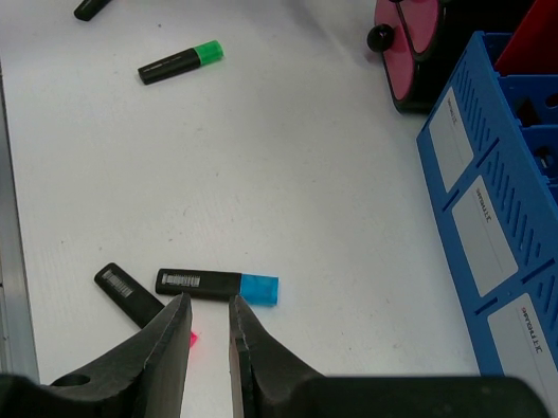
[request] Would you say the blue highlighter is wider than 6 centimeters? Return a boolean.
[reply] False
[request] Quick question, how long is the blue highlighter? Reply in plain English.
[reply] Lengthwise, the blue highlighter comes in at around 10.6 centimeters.
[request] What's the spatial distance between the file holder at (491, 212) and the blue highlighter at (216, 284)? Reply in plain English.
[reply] The file holder and the blue highlighter are 22.4 centimeters apart.
